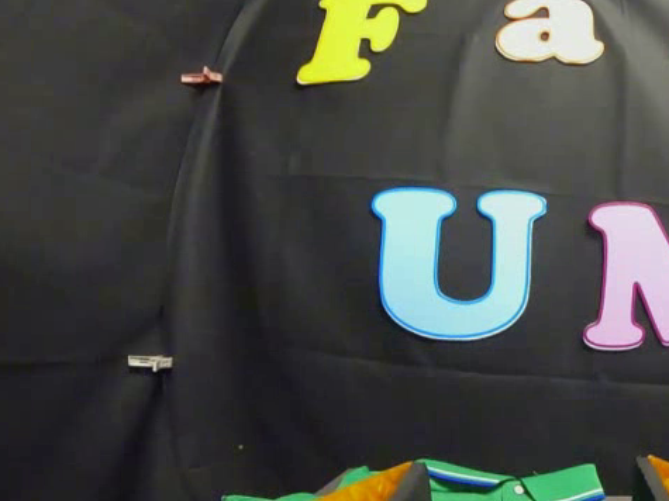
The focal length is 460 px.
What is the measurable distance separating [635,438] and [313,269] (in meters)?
0.722

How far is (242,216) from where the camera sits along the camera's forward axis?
0.989 meters

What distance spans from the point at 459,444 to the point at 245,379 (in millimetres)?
466

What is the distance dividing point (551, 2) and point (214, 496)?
4.787ft

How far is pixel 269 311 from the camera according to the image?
93.9cm

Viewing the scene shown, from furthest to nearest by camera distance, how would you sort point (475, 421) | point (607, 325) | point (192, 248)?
1. point (192, 248)
2. point (475, 421)
3. point (607, 325)

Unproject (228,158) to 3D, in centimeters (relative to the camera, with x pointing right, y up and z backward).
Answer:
(-25.7, 23.2, -102.7)

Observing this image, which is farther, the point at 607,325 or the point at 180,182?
the point at 180,182

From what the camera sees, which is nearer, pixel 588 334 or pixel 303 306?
pixel 588 334

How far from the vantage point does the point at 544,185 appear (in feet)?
2.517

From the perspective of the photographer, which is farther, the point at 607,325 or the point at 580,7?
the point at 580,7

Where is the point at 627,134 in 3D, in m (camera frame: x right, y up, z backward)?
(0.527, 0.267, -0.716)

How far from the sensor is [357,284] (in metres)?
0.873

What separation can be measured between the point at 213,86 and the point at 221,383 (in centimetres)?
77.4

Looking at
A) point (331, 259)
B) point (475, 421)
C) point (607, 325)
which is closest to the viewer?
point (607, 325)

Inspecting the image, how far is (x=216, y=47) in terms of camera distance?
109.7cm

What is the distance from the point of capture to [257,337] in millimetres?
946

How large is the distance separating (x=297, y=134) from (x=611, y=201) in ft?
2.150

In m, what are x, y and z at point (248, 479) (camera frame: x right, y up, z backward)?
(-0.253, -0.566, -0.933)

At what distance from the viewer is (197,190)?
40.52 inches

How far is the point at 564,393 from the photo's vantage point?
2.344ft

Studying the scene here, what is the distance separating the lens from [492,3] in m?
0.854

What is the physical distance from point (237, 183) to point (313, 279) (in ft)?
1.007
